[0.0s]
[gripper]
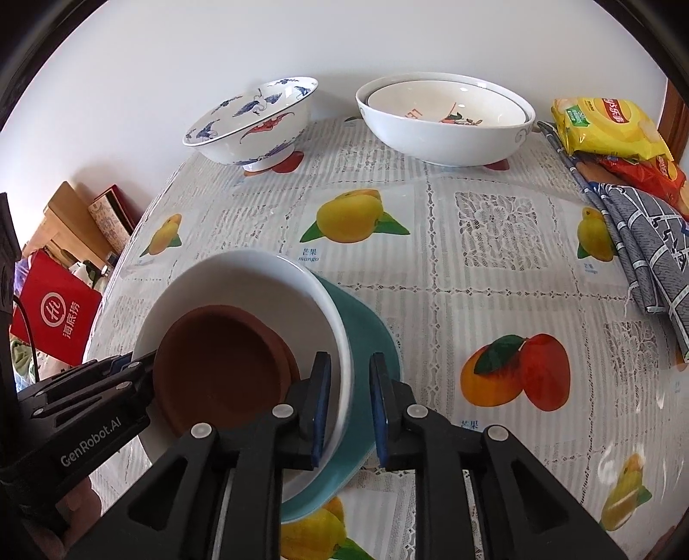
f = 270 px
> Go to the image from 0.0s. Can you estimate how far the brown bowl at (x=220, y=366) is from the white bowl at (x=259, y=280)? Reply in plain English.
approx 4.9 centimeters
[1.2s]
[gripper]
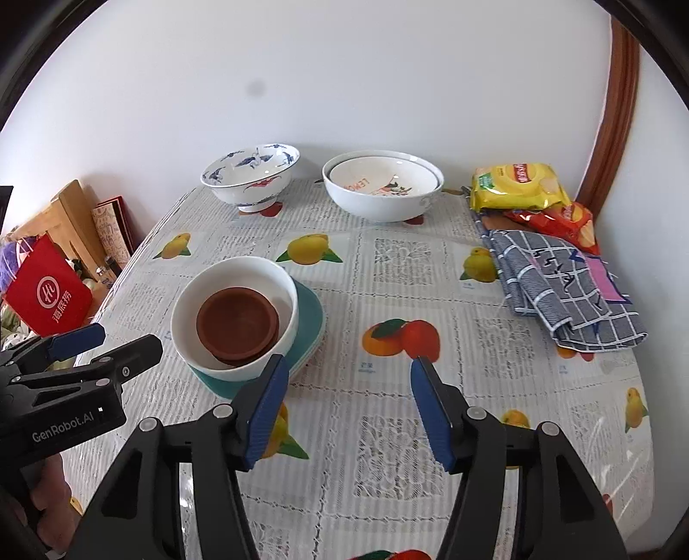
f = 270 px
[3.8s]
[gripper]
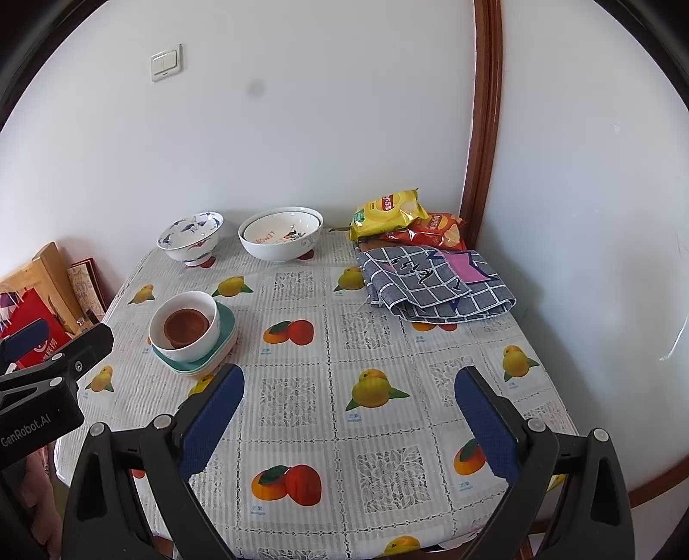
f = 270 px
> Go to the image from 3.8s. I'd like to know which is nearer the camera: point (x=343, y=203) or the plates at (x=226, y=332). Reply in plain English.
Should be the plates at (x=226, y=332).
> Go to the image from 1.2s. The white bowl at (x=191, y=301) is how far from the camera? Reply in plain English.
Depth: 22.4 centimeters.
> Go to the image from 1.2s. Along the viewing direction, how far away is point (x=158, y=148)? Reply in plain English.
Around 45.2 centimeters.
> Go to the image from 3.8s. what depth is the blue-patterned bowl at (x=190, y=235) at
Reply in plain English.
Maybe 61.2 centimeters.
